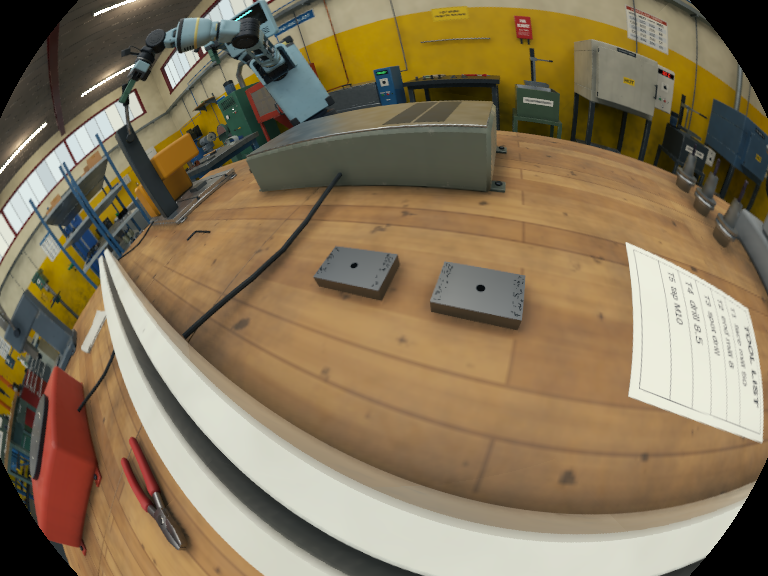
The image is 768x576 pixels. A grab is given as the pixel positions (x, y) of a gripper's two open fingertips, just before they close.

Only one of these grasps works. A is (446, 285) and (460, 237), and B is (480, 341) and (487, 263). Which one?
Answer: B

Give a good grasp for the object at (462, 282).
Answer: [[430, 291], [525, 309]]

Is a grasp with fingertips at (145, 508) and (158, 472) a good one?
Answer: Yes

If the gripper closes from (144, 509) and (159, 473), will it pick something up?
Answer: Yes

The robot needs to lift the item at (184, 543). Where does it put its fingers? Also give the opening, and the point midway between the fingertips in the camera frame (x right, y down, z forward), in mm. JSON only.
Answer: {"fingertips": [[143, 514], [163, 469]], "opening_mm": 88, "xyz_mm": [-264, 233, 127]}

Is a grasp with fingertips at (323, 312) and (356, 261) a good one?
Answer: No

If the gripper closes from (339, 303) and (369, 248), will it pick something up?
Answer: Yes

